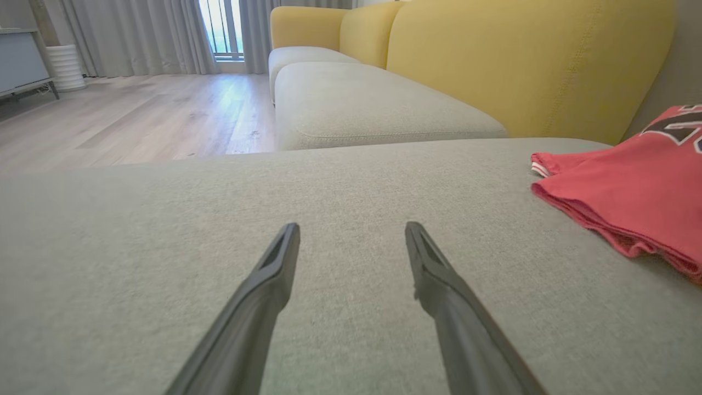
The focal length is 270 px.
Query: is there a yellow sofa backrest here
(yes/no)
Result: Yes.
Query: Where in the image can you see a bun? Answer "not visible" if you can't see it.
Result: not visible
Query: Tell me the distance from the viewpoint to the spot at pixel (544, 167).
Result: Around 11.8 in.
